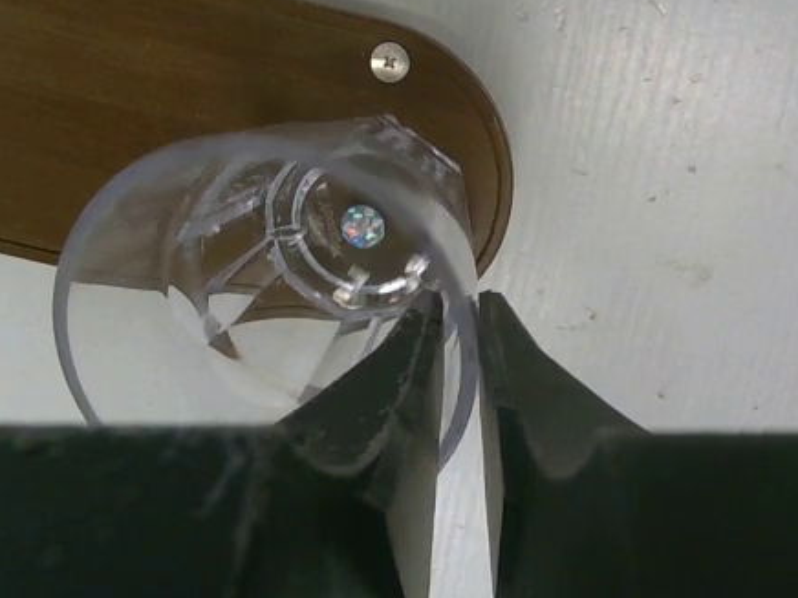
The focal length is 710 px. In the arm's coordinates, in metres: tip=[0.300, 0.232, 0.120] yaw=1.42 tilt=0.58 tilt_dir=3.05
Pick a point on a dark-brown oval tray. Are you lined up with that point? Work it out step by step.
Dark-brown oval tray: at (64, 92)
Where the gripper would land: (473, 210)
Error right in the image ≈ -0.124 m
Error up in the image ≈ 0.036 m
Image right, in the arm's axes = (cos(yaw), sin(yaw)) = (cos(1.42), sin(1.42)) = (0.150, 0.989)
Image up, in the arm's axes = (-sin(yaw), cos(yaw)) = (-0.989, 0.150)
Move = error right × image right + error up × image up = -0.124 × (0.150, 0.989) + 0.036 × (-0.989, 0.150) = (-0.054, -0.117) m
Goal = tip + move = (0.300, 0.232) + (-0.054, -0.117) = (0.246, 0.115) m
Length of the move = √((-0.054)² + (-0.117)²) = 0.129 m
Lined up (within 0.02 m)? 0.129 ≥ 0.02, so no
